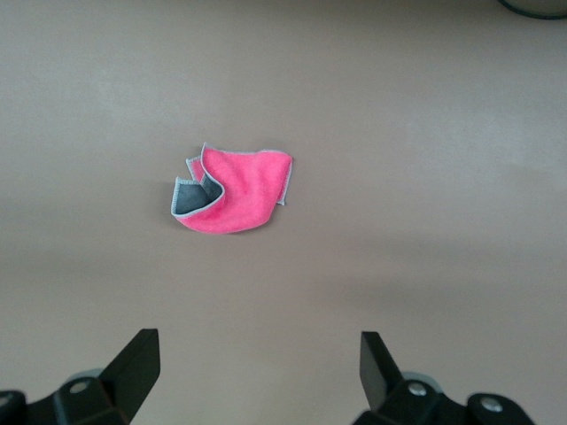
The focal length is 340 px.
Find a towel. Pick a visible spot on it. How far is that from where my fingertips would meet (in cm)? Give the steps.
Where the fingertips would meet: at (263, 338), depth ≈ 16.4 cm
Towel: at (232, 189), depth ≈ 53.5 cm
Forward = object depth - fingertip depth = 53.5 - 16.4 = 37.1 cm
Right of the fingertips ≈ -7.2 cm
Down from the fingertips ≈ -9.8 cm
Straight-line distance = sqrt(forward^2 + right^2 + down^2) = sqrt(37.1^2 + (-7.2)^2 + (-9.8)^2) = 39.0 cm
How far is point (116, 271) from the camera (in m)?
0.575
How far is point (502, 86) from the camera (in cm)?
53.5
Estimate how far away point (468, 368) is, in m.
0.608
